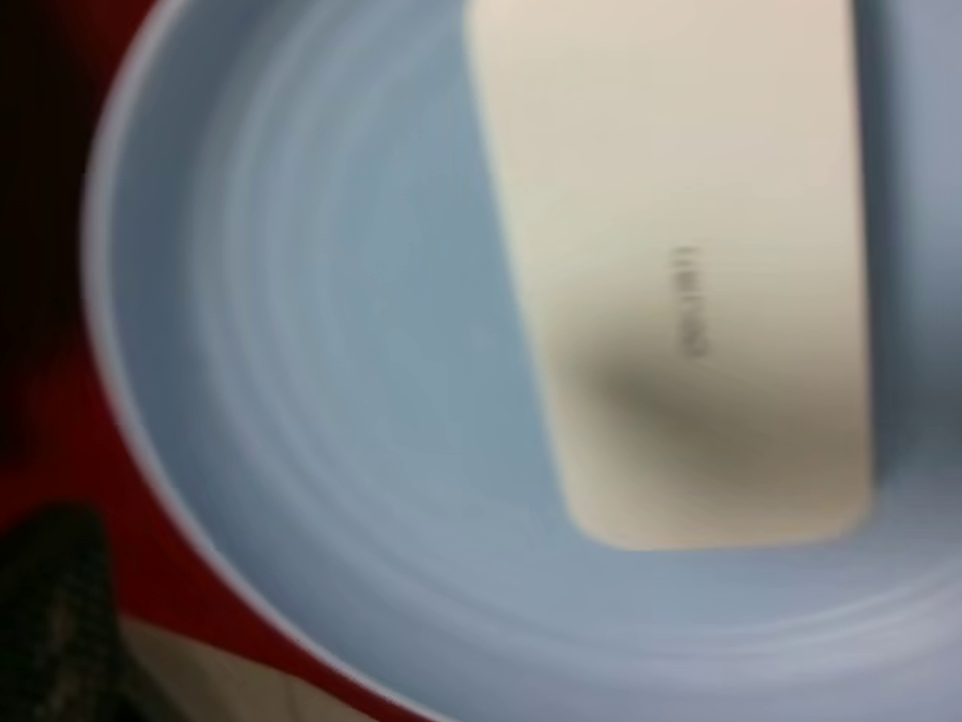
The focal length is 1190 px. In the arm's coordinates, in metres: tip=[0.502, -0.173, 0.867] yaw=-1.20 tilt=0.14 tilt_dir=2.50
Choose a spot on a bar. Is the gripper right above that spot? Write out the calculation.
Bar: at (681, 221)
Spot straight below the gripper: (592, 191)
Offset right in the image ≈ 0.015 m
Offset up in the image ≈ -0.005 m
Image right, in the arm's axes = (cos(yaw), sin(yaw)) = (cos(-1.20), sin(-1.20)) = (0.362, -0.932)
Image up, in the arm's axes = (-sin(yaw), cos(yaw)) = (0.932, 0.362)
Move = offset right * image right + offset up * image up = 0.015 * (0.362, -0.932) + (-0.005) * (0.932, 0.362) = (0.001, -0.016) m
New position = tip + move = (0.502, -0.173) + (0.001, -0.016) = (0.503, -0.189) m
Length of the move = sqrt(0.001^2 + (-0.016)^2) = 0.016 m
Lined up (within 0.02 m)? 0.016 < 0.02, so yes
